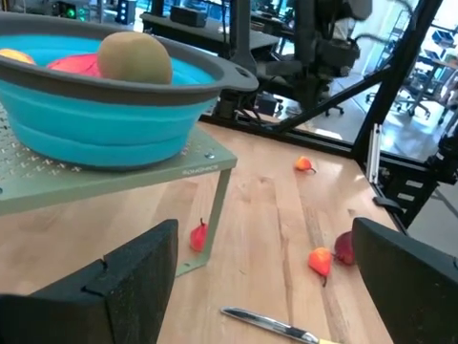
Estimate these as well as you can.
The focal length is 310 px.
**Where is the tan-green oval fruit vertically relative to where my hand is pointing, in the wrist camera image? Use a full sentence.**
In tool coordinates, the vertical delta from the gripper's pointing axis to the tan-green oval fruit is 57 mm up.

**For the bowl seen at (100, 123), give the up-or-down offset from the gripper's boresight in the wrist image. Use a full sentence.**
Measured in the wrist cam image, the bowl's vertical distance from the end effector's aim line is 20 mm up.

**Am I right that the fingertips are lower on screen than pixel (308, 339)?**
No.

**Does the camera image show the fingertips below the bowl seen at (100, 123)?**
Yes.

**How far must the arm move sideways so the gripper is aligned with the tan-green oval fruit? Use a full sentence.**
I need to move sideways to line up with the tan-green oval fruit, and the move is 81 mm to the left.

